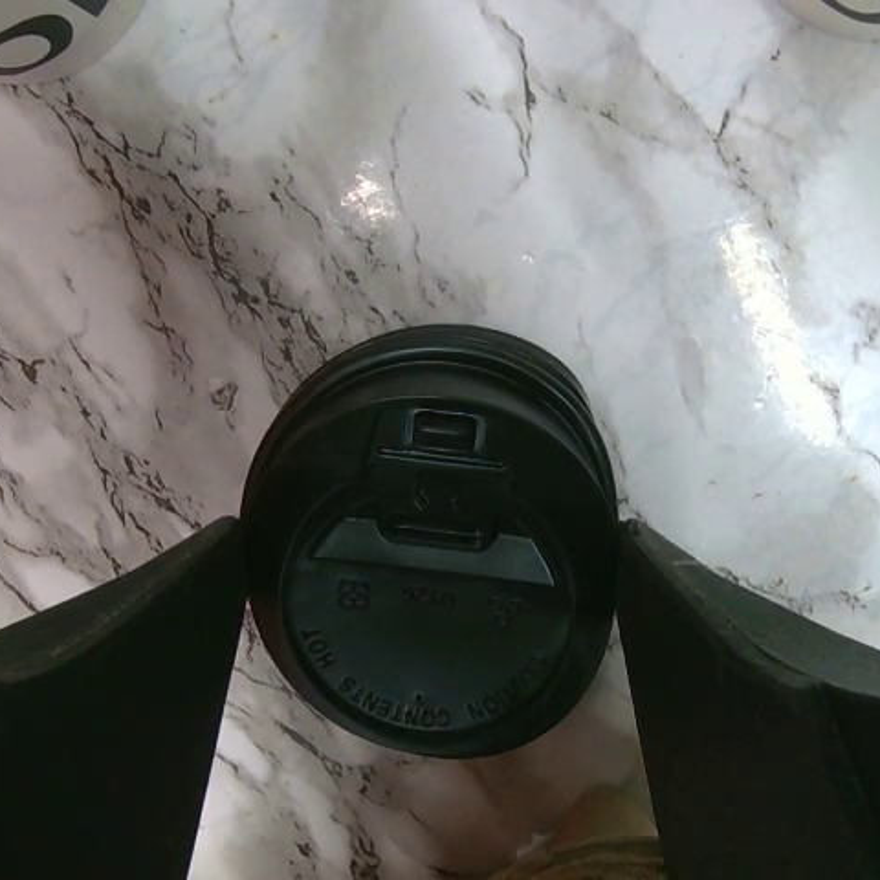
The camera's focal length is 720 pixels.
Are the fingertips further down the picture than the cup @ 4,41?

Yes.

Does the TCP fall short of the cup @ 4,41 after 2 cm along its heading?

Yes.

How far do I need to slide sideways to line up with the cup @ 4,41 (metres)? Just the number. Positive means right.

-0.067

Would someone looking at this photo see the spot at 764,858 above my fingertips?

No.

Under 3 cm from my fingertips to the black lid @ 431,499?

Yes.

